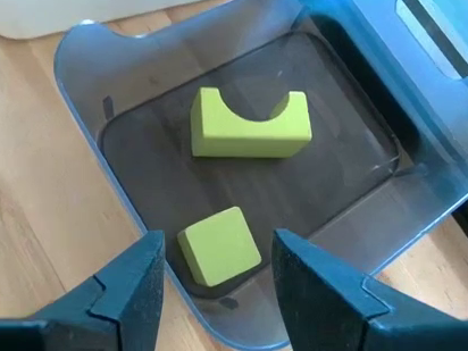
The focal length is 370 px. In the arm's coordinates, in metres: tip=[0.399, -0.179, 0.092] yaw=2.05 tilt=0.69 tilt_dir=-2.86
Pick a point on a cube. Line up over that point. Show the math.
Cube: pixel (218, 247)
Going straight down, the gripper lands at: (178, 271)
Error right in the picture ≈ 0.015 m
Error up in the picture ≈ 0.009 m
Picture right, in the arm's axes = (cos(yaw), sin(yaw)) = (cos(2.05), sin(2.05)) = (-0.461, 0.887)
Picture up, in the arm's axes = (-sin(yaw), cos(yaw)) = (-0.887, -0.461)
Move = error right × picture right + error up × picture up = 0.015 × (-0.461, 0.887) + 0.009 × (-0.887, -0.461) = (-0.015, 0.009) m
New position = tip + move = (0.399, -0.179) + (-0.015, 0.009) = (0.384, -0.170) m
Distance to move = √((-0.015)² + 0.009²) = 0.017 m
Lined up before the move (within 0.02 m)? 0.017 < 0.02, so yes
